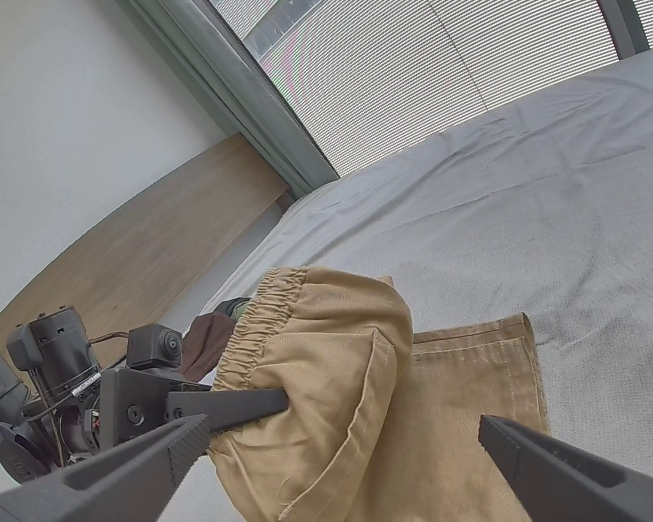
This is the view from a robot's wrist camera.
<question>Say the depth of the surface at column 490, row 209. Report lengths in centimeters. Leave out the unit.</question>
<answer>42.0</answer>
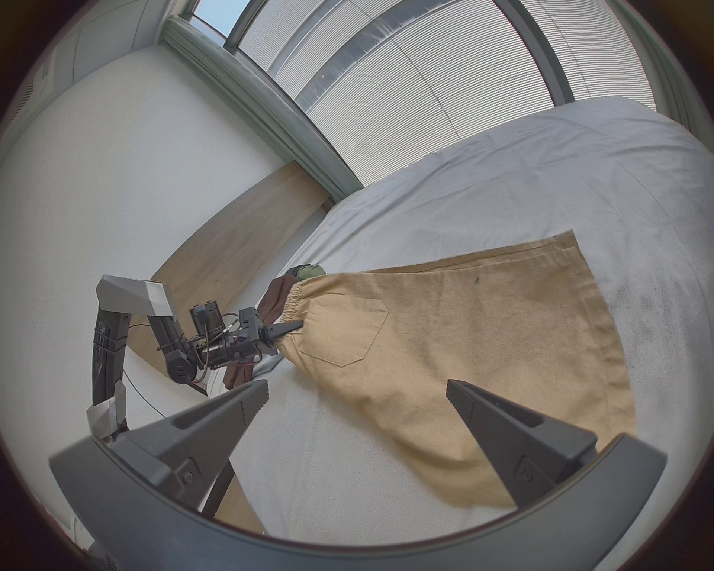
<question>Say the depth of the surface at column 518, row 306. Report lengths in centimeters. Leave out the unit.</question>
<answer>17.1</answer>
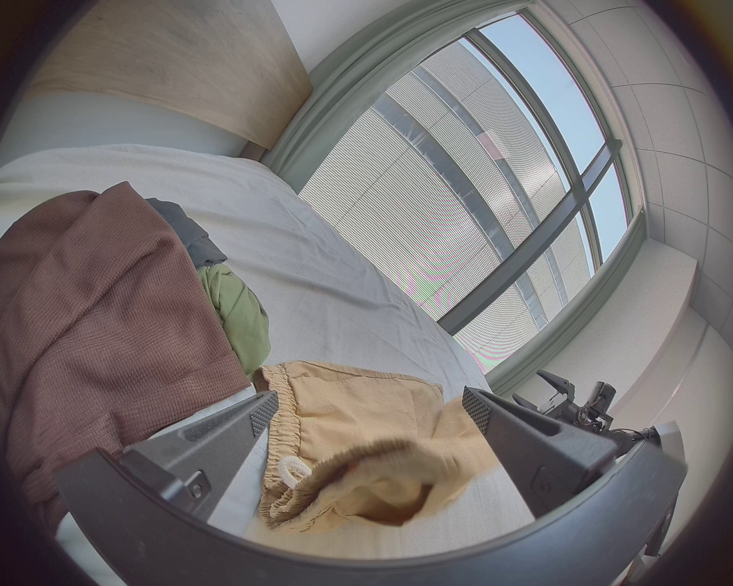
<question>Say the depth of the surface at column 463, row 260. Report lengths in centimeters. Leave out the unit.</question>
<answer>125.9</answer>
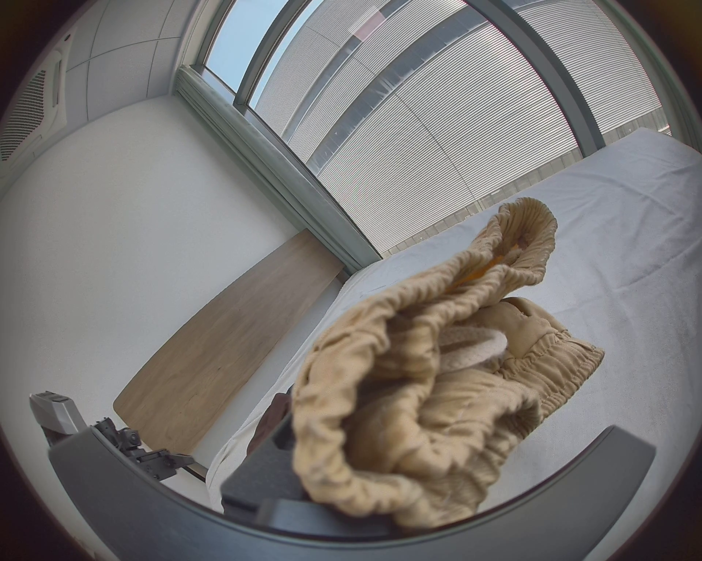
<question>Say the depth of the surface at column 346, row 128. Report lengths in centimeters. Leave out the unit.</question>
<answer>88.7</answer>
